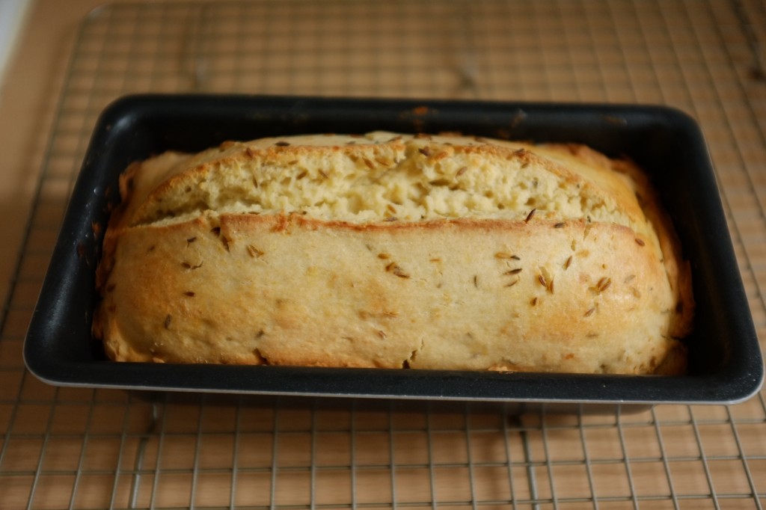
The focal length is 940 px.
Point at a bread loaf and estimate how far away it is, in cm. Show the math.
Location: (396, 256)
Endpoints: (106, 251), (685, 265)
Apparent size = √((685 - 106)² + (265 - 251)²) = 579 px
Real size ≈ 21.0 cm
Depth = focal length × real size / apparent size = 940 × 21.0 / 579 = 34.1 cm
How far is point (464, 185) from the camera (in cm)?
35.6
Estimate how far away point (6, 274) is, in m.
0.405
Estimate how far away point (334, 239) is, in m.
0.339
